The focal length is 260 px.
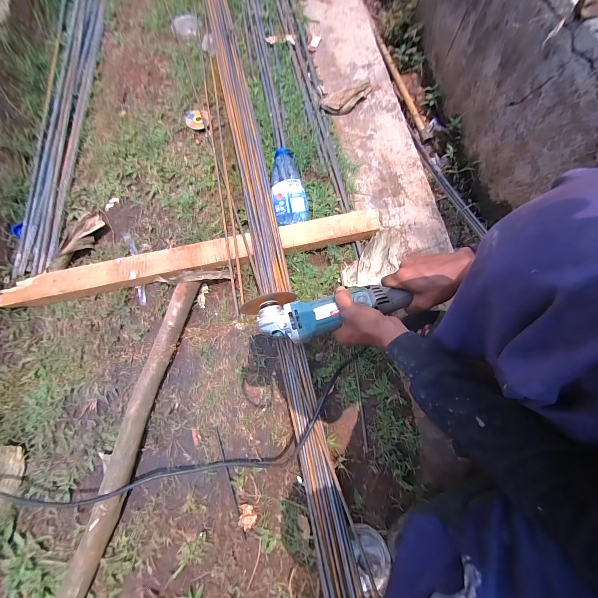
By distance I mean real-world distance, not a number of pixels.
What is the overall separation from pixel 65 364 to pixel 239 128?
62.7 centimetres

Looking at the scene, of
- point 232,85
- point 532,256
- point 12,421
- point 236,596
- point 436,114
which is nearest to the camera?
point 532,256

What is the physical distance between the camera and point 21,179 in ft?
2.05

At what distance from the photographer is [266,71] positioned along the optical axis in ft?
2.40

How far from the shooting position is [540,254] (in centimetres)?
15.6

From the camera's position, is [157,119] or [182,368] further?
[157,119]

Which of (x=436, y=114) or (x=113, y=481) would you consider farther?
(x=436, y=114)

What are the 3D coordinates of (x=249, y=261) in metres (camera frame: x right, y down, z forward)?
(-0.106, -0.079, 0.564)

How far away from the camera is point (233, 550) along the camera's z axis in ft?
1.46

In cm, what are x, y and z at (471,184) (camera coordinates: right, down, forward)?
(76.9, -51.3, 117.7)

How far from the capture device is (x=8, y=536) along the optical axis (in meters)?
0.44

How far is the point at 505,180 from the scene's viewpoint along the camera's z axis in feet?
3.44

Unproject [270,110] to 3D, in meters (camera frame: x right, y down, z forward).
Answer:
(-0.074, -0.490, 0.688)

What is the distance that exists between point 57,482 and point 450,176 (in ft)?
5.39

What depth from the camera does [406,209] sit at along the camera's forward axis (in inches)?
24.07

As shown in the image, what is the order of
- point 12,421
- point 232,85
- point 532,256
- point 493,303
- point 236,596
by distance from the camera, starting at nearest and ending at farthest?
1. point 532,256
2. point 493,303
3. point 236,596
4. point 12,421
5. point 232,85

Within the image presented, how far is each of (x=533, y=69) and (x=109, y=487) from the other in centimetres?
159.7

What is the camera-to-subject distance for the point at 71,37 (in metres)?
0.79

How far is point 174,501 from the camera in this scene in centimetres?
46.1

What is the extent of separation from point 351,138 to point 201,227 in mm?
444

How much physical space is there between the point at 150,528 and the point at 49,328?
0.43 m

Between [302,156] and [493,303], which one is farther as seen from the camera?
[302,156]

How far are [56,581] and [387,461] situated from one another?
58.1 centimetres
